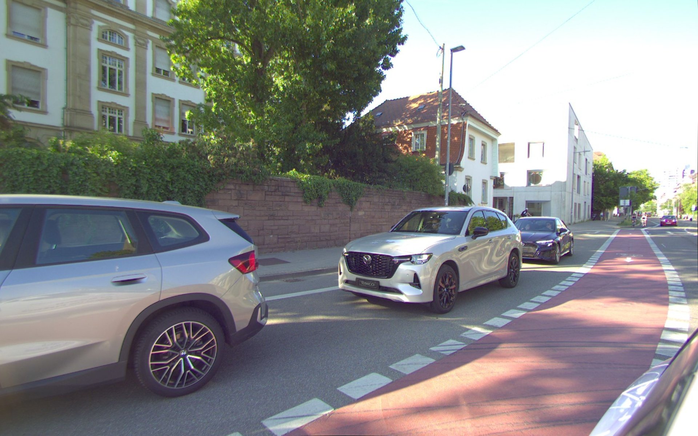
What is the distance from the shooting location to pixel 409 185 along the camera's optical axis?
19738 millimetres

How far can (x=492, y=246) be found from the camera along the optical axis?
6.78m

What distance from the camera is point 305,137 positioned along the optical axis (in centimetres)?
1454

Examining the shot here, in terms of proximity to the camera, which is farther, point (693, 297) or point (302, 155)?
point (302, 155)

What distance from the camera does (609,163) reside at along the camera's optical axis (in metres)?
68.0

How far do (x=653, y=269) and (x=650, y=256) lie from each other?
3476mm

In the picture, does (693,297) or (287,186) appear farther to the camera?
(287,186)

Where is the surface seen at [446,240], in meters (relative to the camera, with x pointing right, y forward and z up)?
(1.62, 5.71, -0.40)

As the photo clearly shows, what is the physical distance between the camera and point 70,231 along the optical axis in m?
3.08

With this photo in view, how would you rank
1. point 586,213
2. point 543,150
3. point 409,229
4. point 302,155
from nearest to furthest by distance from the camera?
point 409,229, point 302,155, point 543,150, point 586,213

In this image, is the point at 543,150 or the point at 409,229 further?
the point at 543,150

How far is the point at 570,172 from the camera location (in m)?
41.5

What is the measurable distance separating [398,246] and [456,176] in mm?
21688

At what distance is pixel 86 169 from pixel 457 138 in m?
22.9

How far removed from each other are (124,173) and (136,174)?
255 mm

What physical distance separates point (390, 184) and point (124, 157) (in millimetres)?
12018

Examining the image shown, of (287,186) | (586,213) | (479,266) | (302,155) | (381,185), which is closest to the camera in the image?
(479,266)

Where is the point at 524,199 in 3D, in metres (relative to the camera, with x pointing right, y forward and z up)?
(21.90, 43.88, 1.65)

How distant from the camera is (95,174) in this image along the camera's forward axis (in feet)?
27.7

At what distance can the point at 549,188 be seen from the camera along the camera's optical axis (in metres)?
42.1

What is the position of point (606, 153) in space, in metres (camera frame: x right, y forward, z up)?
(48.89, 67.23, 10.76)

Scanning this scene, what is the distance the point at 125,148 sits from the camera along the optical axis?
10178 mm

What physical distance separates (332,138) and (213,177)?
901 cm
